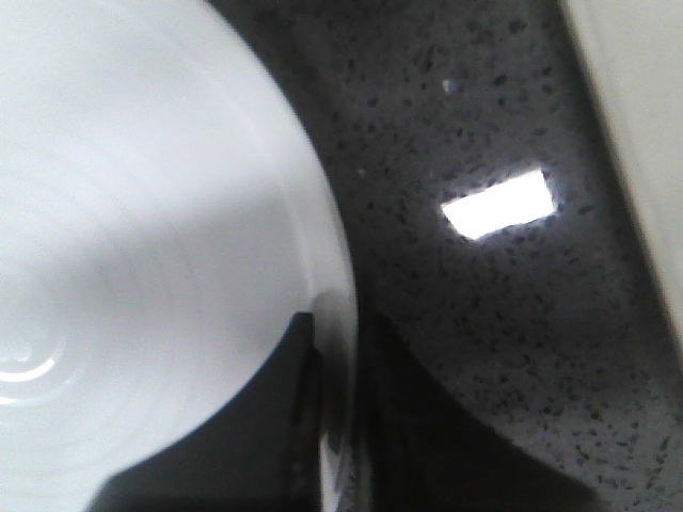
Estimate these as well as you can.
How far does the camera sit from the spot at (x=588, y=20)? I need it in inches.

4.3 in

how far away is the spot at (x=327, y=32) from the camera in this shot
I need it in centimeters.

11.3 cm

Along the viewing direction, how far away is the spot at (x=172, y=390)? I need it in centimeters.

13.3 cm

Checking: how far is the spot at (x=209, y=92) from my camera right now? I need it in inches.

4.7 in

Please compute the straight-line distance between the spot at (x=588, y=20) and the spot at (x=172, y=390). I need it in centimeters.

12.8 cm

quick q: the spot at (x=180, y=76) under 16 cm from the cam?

yes

